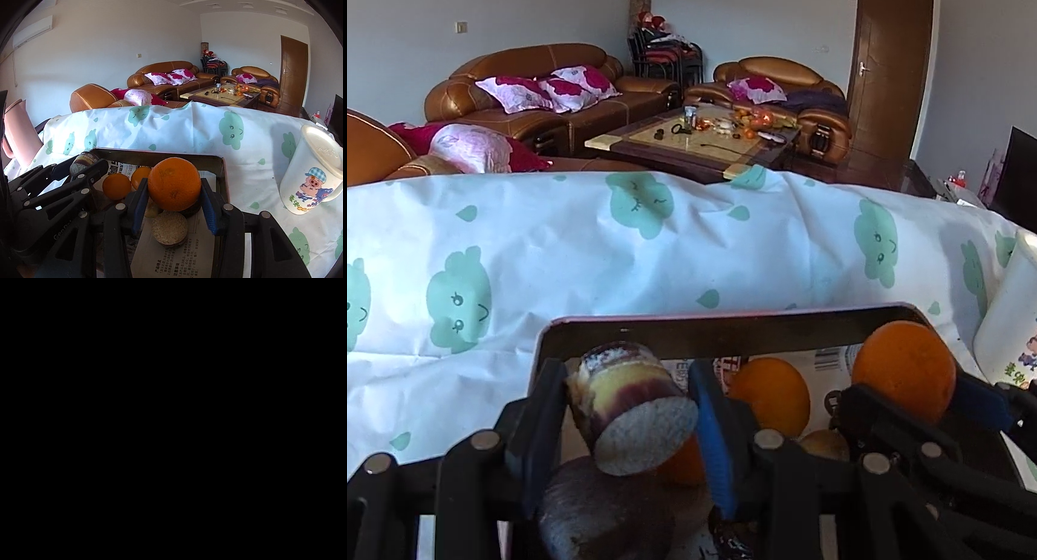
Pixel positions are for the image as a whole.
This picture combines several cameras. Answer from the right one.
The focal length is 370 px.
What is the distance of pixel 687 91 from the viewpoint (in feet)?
10.552

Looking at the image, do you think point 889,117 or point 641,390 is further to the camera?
point 889,117

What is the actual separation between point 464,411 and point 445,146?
1.198m

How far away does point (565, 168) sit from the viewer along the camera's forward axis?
4.528ft

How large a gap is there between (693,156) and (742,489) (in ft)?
4.876

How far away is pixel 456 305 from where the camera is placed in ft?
0.598

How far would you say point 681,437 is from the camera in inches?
3.86

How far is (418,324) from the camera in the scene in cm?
17.5

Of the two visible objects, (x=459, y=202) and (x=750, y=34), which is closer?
(x=459, y=202)

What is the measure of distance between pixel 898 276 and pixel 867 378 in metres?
0.162

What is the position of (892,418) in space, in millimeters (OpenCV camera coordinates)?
(70, 46, 105)

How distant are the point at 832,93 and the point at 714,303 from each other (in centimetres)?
382.9

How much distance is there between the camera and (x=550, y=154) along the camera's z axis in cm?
192.7

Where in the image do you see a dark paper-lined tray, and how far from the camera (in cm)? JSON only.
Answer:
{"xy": [722, 327], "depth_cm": 16.9}

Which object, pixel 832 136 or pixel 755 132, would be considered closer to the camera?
pixel 755 132

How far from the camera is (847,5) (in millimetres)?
2961

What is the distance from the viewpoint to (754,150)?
1603mm

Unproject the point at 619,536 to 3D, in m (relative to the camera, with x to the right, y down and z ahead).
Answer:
(-0.017, 0.073, 0.085)

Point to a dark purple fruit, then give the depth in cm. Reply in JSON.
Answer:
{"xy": [600, 522], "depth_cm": 8.6}
